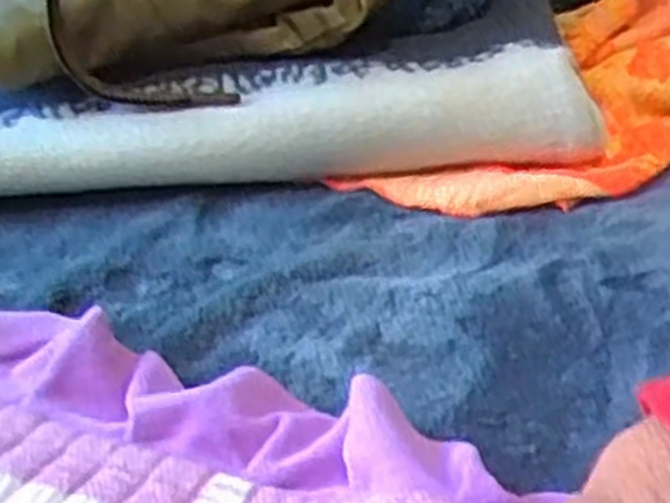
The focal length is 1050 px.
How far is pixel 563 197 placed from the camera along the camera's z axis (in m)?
0.50

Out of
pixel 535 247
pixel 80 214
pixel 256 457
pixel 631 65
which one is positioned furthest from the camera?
pixel 631 65

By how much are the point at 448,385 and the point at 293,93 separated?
196mm

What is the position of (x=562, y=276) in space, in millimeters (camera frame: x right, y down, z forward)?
(98, 11, 450)

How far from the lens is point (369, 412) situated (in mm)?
329

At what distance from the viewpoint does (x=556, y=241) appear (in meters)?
0.47

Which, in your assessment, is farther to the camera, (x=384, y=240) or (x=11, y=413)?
(x=384, y=240)

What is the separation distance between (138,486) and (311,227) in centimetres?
18.5

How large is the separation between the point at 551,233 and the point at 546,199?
2.4cm

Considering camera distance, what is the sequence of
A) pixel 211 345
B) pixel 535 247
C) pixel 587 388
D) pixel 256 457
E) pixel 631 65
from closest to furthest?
pixel 256 457 < pixel 587 388 < pixel 211 345 < pixel 535 247 < pixel 631 65

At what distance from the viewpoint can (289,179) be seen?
0.53 meters

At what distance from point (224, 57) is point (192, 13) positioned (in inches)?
1.24

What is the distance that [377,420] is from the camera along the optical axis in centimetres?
32.5

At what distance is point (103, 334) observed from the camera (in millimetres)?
400

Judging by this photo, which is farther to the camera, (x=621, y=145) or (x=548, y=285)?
(x=621, y=145)

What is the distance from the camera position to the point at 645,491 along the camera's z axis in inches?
7.98

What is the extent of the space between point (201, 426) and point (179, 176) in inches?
7.60

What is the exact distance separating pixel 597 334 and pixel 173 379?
166mm

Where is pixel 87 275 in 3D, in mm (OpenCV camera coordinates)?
(-111, 11, 474)

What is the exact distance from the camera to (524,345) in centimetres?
41.0

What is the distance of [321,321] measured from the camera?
1.426 feet

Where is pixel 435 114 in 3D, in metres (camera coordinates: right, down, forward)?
(0.049, -0.067, 0.512)

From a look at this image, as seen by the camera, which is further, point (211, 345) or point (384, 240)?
point (384, 240)
